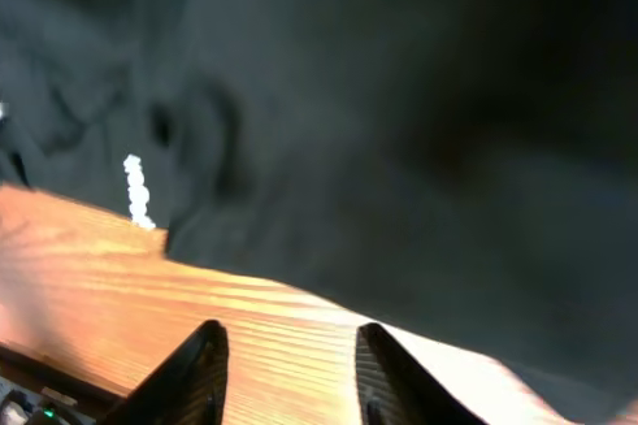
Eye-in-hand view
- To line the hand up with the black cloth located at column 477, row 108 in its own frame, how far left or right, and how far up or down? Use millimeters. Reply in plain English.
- The alignment correction needed for the black cloth located at column 477, row 108 in the tool frame is 57 millimeters right and 40 millimeters up.
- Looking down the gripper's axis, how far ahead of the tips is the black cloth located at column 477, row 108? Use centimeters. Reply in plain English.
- The forward offset of the black cloth located at column 477, row 108 from the gripper's fingertips along the gripper's pointing direction is 5.5 centimeters.
